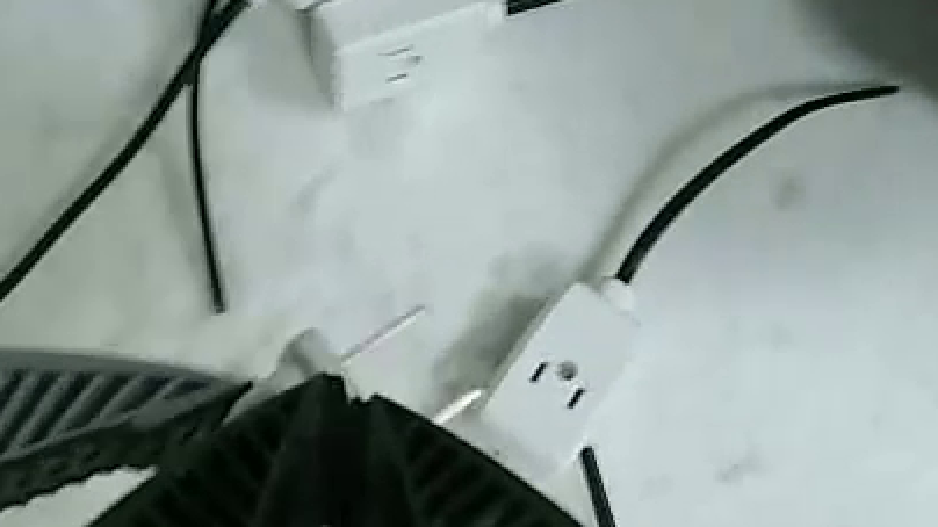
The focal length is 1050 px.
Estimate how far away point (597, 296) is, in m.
0.301
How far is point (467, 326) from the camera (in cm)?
30.5
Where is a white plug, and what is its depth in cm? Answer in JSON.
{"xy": [409, 35], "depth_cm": 31.1}
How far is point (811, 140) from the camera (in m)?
0.331
